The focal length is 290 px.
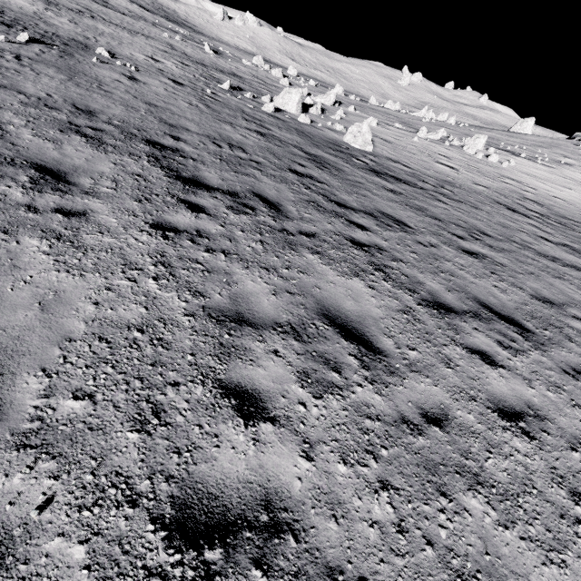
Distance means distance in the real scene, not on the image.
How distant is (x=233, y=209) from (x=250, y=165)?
311 centimetres

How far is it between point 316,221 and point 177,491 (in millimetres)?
5837

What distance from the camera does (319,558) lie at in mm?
2178

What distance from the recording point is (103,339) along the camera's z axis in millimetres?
2986

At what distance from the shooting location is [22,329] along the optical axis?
2.80m

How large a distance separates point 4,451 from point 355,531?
2730 mm

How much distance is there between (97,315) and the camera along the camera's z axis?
3172 mm

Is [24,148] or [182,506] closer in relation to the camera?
[182,506]

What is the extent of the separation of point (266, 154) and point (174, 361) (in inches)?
342

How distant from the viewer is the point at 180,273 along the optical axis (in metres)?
4.09

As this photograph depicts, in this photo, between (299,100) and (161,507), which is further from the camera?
(299,100)

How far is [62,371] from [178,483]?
1.46m

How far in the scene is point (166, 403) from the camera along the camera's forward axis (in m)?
2.69

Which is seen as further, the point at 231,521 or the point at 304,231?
the point at 304,231

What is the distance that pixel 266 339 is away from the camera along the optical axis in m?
3.66

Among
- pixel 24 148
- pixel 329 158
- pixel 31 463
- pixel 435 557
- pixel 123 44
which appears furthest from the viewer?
pixel 123 44

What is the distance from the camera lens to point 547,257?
10.5 metres

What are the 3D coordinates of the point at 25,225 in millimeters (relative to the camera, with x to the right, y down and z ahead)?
(-3526, -865, 3871)

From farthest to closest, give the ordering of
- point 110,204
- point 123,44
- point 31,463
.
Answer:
point 123,44 > point 110,204 > point 31,463

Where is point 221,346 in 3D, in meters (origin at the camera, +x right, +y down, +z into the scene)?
(-0.80, 0.65, 3.36)

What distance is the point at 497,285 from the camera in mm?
7332

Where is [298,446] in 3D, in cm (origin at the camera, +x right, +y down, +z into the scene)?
(7, 148, 277)

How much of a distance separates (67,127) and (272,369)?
748cm
